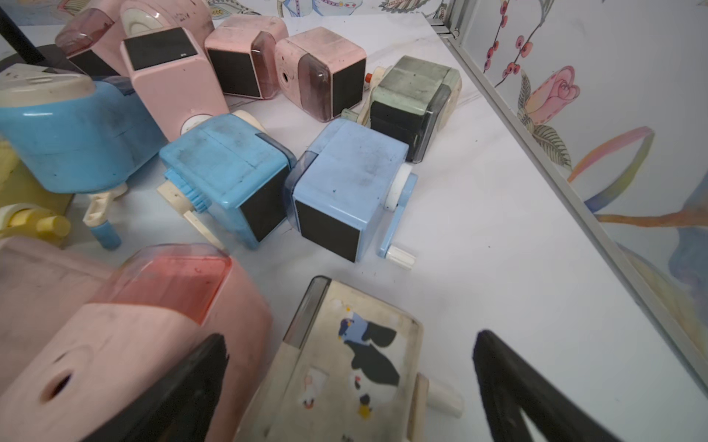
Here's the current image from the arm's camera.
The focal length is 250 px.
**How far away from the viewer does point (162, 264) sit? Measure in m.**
Around 0.113 m.

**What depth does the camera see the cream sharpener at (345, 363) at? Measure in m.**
Around 0.108 m.

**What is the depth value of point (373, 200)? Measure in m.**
Around 0.146 m.

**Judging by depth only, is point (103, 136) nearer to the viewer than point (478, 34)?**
Yes.

